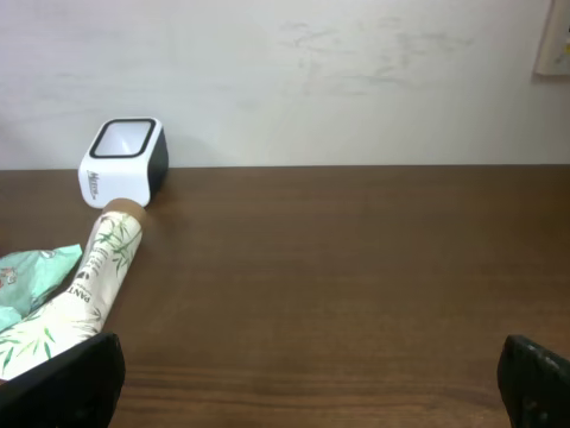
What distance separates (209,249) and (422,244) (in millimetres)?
238

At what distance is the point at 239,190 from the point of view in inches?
22.00

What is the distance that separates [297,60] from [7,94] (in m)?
0.444

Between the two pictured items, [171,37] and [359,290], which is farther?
[171,37]

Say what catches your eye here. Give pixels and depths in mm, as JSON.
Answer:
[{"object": "bamboo-print tube", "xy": [88, 291], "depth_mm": 322}]

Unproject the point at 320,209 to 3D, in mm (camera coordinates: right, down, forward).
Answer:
(47, -5, 503)

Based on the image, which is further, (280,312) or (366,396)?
(280,312)

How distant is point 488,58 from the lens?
1.750ft

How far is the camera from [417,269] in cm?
38.5

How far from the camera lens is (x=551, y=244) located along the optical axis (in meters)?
0.411

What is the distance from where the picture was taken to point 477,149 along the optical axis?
0.601 metres

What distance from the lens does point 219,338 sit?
0.322m

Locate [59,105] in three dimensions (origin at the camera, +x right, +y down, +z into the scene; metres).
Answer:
(-0.345, -0.167, 0.611)

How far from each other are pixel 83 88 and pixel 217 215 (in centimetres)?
30.5

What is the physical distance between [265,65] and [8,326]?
436 mm

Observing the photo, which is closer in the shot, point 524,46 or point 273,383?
point 273,383

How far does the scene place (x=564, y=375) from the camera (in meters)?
0.069

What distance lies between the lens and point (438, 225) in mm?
455
